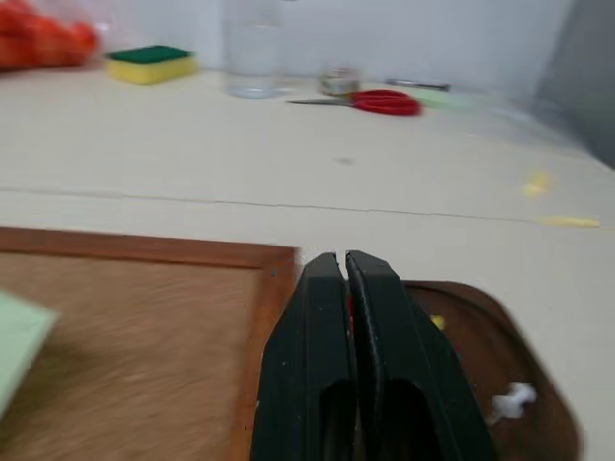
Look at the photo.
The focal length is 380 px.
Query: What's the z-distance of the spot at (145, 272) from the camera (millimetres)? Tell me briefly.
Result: Maybe 181mm.
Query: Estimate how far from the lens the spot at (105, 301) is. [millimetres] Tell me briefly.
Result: I'd say 163mm.
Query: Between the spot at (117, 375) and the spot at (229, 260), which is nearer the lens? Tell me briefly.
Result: The closer one is the spot at (117, 375).
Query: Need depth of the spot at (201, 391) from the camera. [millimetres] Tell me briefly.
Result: Estimated at 132mm.
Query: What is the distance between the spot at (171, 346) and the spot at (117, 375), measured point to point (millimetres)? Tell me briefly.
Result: Straight line: 21mm.
